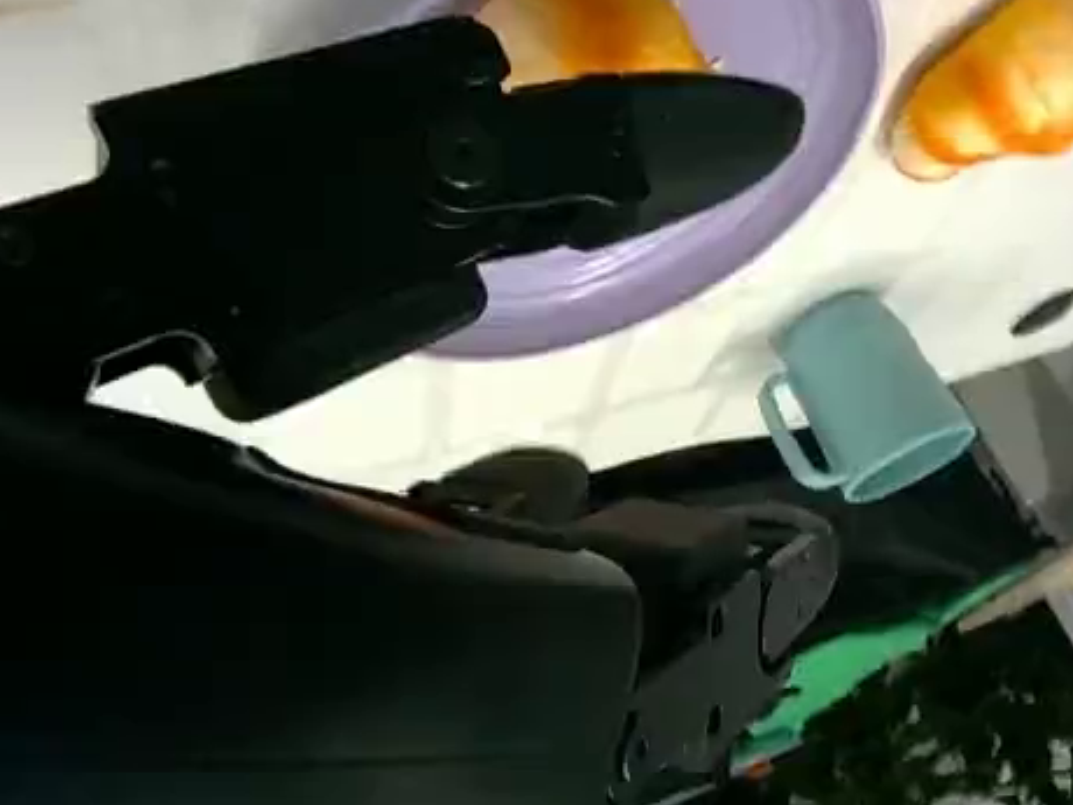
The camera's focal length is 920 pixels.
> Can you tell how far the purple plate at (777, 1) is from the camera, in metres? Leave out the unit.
0.278
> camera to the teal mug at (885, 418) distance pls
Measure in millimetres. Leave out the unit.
460
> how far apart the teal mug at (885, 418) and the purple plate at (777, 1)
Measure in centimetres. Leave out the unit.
24.1
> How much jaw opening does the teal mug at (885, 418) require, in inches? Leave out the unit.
3.6
